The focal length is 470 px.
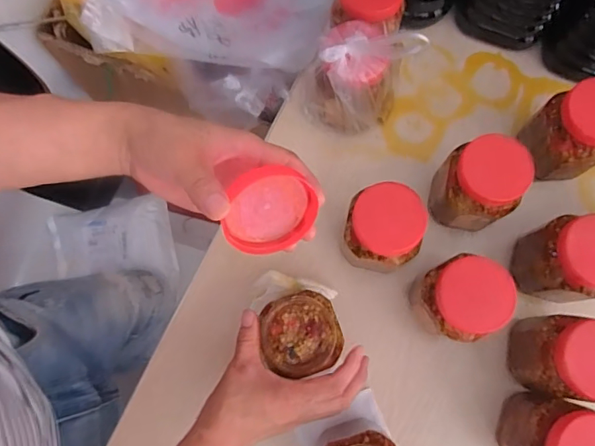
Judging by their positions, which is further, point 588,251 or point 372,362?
point 372,362

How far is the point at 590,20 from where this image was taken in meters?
0.527

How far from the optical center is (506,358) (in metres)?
0.523

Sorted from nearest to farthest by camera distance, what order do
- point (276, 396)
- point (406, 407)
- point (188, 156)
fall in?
point (188, 156), point (276, 396), point (406, 407)

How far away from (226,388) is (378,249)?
0.186 m

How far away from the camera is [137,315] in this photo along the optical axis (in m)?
0.713

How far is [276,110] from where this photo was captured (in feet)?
2.052

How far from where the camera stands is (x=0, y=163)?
1.104 feet

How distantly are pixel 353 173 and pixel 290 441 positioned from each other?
12.34 inches

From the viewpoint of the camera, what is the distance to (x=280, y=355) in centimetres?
42.7

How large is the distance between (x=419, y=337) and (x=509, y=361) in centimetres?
9.7

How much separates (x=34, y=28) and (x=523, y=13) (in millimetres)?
686

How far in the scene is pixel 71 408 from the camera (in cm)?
54.8

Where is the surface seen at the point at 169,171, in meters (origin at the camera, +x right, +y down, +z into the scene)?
(-0.090, -0.036, 0.334)

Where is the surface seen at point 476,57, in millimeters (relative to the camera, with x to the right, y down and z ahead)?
(234, -216, 616)

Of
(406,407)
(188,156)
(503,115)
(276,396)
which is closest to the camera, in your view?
(188,156)

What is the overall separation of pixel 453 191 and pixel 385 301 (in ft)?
0.510

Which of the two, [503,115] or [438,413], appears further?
[503,115]

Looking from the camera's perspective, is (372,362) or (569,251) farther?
(372,362)

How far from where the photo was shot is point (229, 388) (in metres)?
0.413

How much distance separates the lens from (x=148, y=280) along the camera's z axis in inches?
30.94

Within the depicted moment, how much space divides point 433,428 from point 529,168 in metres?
0.294

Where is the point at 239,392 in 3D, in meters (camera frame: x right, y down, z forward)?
(-0.050, 0.146, 0.410)
